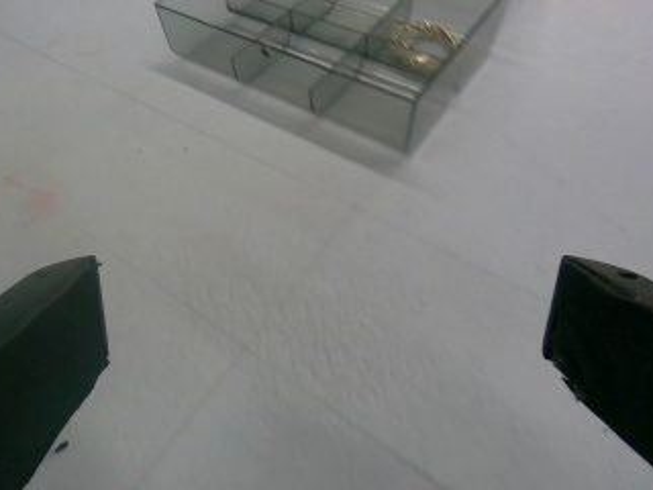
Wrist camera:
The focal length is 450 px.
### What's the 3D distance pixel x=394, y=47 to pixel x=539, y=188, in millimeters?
135 mm

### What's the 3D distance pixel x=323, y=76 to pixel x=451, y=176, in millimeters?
90 mm

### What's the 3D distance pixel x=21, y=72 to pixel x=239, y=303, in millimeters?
264 mm

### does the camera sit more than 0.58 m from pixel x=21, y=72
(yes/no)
no

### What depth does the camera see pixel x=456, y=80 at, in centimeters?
26.2 cm

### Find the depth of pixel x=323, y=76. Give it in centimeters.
25.1 cm

